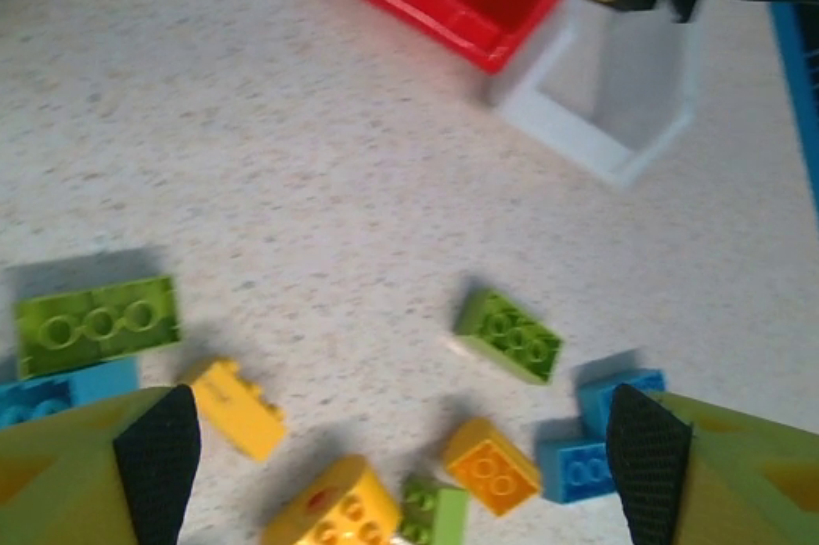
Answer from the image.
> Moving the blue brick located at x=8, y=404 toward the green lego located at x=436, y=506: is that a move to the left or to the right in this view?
right
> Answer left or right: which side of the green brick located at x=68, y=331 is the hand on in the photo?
right
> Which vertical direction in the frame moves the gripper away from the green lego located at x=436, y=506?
up
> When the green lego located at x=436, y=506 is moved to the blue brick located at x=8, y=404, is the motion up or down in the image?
up
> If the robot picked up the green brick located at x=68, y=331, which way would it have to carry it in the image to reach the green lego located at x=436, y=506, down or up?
down
